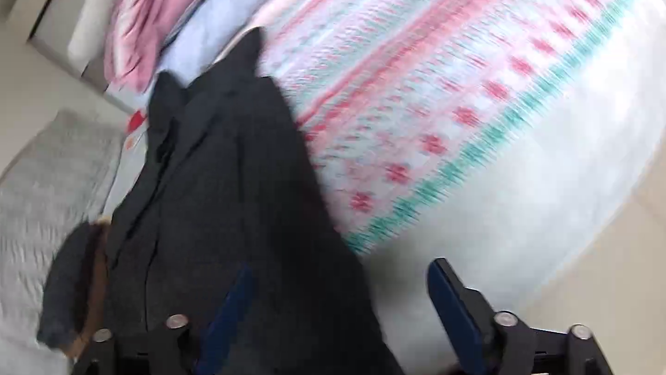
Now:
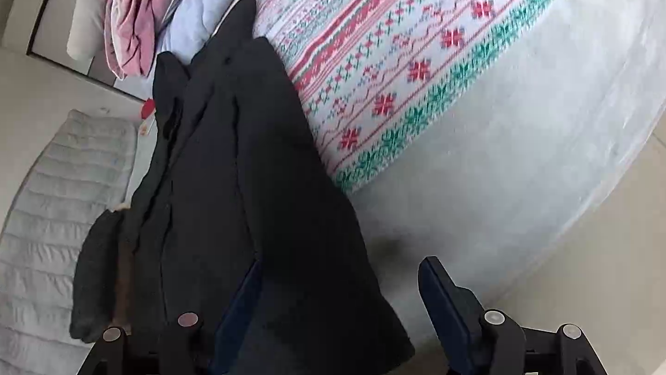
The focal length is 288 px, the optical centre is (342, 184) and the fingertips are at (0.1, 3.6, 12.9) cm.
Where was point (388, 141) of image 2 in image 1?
[400, 210]
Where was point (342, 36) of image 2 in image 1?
[353, 93]
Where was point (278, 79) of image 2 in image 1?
[284, 124]
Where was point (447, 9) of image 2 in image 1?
[461, 84]
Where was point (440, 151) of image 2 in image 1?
[447, 223]
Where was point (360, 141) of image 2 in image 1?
[370, 205]
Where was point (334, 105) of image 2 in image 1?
[344, 164]
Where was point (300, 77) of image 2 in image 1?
[307, 128]
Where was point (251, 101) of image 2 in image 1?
[256, 143]
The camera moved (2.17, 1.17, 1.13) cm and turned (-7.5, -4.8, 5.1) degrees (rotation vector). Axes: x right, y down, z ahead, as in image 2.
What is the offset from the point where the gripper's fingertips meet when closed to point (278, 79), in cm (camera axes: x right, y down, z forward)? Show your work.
Same point in image 1: (284, 124)
Lens distortion: too large to triangulate
Depth by eye ~ 24.3 cm
Right of the camera ~ -5.9 cm
Down from the camera ~ -9.5 cm
Offset = (right, down, depth) - fingertips = (-5.9, -9.5, 24.3) - (0.1, 3.6, 12.9) = (-6.0, -13.1, 11.4) cm
Would the fingertips close on that exact spot? no
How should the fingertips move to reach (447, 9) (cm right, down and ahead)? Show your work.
Same point in image 1: (461, 84)
Lens distortion: too large to triangulate
Depth by eye ~ 14.8 cm
Right of the camera ~ 6.6 cm
Down from the camera ~ -10.9 cm
Offset = (right, down, depth) - fingertips = (6.6, -10.9, 14.8) - (0.1, 3.6, 12.9) = (6.5, -14.5, 1.9) cm
Would the fingertips close on that exact spot? no
